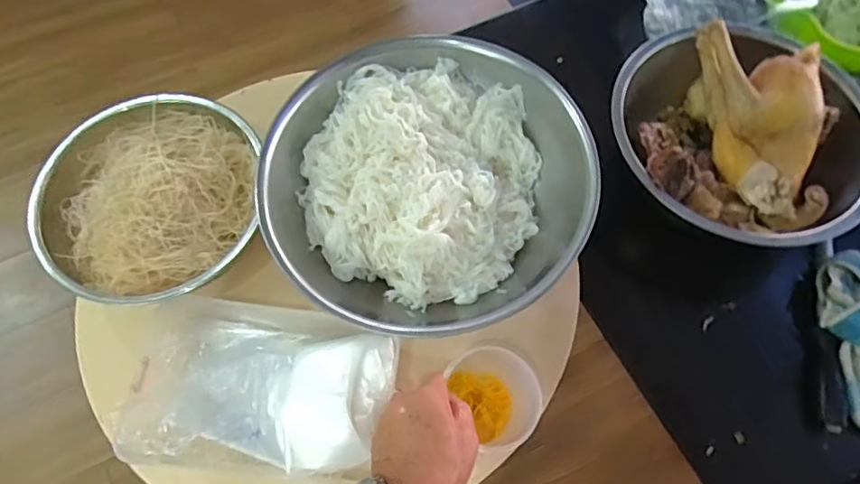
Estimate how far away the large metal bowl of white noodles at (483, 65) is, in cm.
64.9
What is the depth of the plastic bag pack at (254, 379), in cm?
59.3
